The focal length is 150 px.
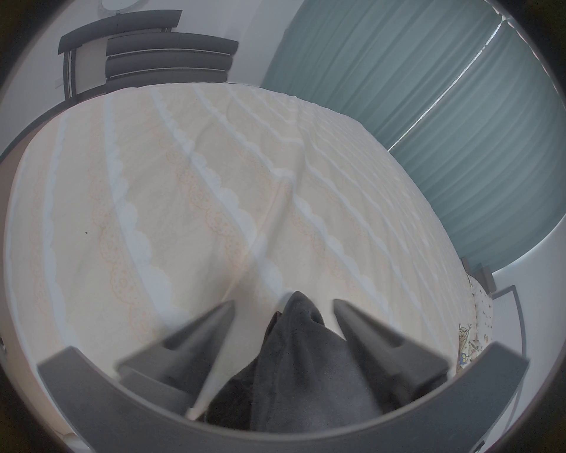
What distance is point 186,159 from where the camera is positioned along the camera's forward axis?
129mm

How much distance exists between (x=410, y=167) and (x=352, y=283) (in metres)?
1.481

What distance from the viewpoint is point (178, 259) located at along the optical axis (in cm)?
8.8

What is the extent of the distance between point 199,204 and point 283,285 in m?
0.092

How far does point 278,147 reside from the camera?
20.8cm

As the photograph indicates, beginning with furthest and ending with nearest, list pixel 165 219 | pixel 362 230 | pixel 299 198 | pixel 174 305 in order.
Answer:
1. pixel 362 230
2. pixel 299 198
3. pixel 165 219
4. pixel 174 305

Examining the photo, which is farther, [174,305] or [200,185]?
[200,185]

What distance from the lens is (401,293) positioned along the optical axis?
17.3 centimetres

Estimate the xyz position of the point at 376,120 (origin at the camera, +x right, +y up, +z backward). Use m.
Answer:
(0.838, 0.937, -1.046)

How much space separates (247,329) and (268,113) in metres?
0.347

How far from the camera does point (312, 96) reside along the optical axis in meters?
1.369

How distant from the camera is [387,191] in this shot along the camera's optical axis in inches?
13.20

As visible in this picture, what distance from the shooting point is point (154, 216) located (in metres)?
0.092

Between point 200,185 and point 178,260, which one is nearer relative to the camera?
point 178,260

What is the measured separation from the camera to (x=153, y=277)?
0.075 metres

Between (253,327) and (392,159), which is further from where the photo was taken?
(392,159)

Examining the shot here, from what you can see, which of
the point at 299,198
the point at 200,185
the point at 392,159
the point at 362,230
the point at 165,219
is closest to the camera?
the point at 165,219

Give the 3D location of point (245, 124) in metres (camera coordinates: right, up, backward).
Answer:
(-0.057, 0.158, -0.207)

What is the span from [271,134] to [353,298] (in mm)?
252

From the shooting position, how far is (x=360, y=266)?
6.26 inches

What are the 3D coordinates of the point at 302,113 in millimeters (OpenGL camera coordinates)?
(54, 306, -353)

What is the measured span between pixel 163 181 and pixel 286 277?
130mm

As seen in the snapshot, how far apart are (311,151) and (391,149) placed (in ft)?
4.434
